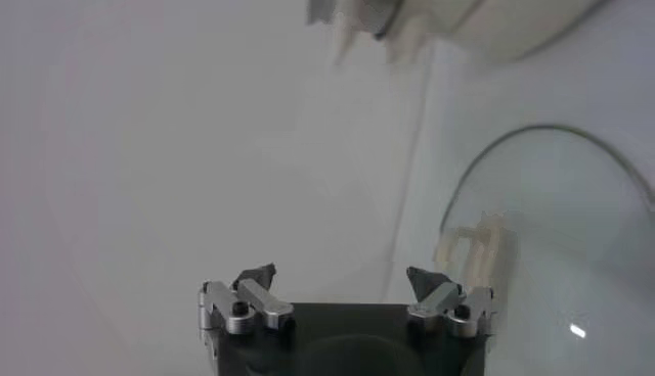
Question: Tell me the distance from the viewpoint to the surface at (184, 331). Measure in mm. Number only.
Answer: 648

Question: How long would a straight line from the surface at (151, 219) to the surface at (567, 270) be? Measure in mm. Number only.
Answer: 616

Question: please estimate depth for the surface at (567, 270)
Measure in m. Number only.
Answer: 0.241

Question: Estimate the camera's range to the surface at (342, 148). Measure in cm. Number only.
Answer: 60.4

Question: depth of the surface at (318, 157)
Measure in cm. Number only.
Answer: 60.5

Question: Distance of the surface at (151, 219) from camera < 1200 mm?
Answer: Yes.

